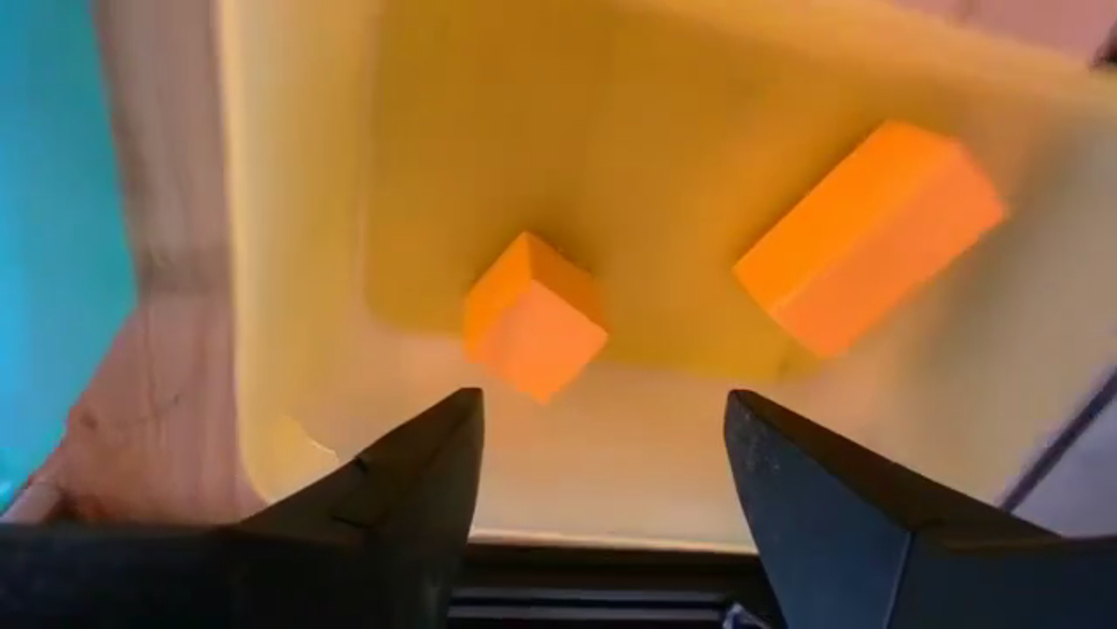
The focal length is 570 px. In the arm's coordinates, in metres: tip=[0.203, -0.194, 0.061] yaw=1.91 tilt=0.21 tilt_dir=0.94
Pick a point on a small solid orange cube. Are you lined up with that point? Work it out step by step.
Small solid orange cube: at (531, 318)
Spot straight below the gripper: (574, 286)
Error right in the picture ≈ -0.013 m
Error up in the picture ≈ -0.007 m
Picture right, in the arm's axes = (cos(yaw), sin(yaw)) = (cos(1.91), sin(1.91)) = (-0.333, 0.943)
Picture up, in the arm's axes = (-sin(yaw), cos(yaw)) = (-0.943, -0.333)
Move = error right * picture right + error up * picture up = -0.013 * (-0.333, 0.943) + (-0.007) * (-0.943, -0.333) = (0.011, -0.010) m
New position = tip + move = (0.203, -0.194) + (0.011, -0.010) = (0.214, -0.204) m
Length of the move = sqrt(0.011^2 + (-0.010)^2) = 0.015 m
Lined up (within 0.02 m)? 0.015 < 0.02, so yes
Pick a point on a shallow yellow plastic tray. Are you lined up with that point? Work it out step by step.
Shallow yellow plastic tray: at (315, 208)
Spot straight below the gripper: (574, 286)
Error right in the picture ≈ -0.072 m
Error up in the picture ≈ 0.018 m
Picture right, in the arm's axes = (cos(yaw), sin(yaw)) = (cos(1.91), sin(1.91)) = (-0.333, 0.943)
Picture up, in the arm's axes = (-sin(yaw), cos(yaw)) = (-0.943, -0.333)
Move = error right * picture right + error up * picture up = -0.072 * (-0.333, 0.943) + 0.018 * (-0.943, -0.333) = (0.007, -0.074) m
New position = tip + move = (0.203, -0.194) + (0.007, -0.074) = (0.210, -0.268) m
Length of the move = sqrt(0.007^2 + (-0.074)^2) = 0.074 m
Lined up (within 0.02 m)? 0.074 >= 0.02, so no
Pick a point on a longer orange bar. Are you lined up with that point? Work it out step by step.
Longer orange bar: at (868, 236)
Spot straight below the gripper: (574, 286)
Error right in the picture ≈ 0.077 m
Error up in the picture ≈ 0.015 m
Picture right, in the arm's axes = (cos(yaw), sin(yaw)) = (cos(1.91), sin(1.91)) = (-0.333, 0.943)
Picture up, in the arm's axes = (-sin(yaw), cos(yaw)) = (-0.943, -0.333)
Move = error right * picture right + error up * picture up = 0.077 * (-0.333, 0.943) + 0.015 * (-0.943, -0.333) = (-0.040, 0.068) m
New position = tip + move = (0.203, -0.194) + (-0.040, 0.068) = (0.163, -0.126) m
Length of the move = sqrt((-0.040)^2 + 0.068^2) = 0.079 m
Lined up (within 0.02 m)? 0.079 >= 0.02, so no
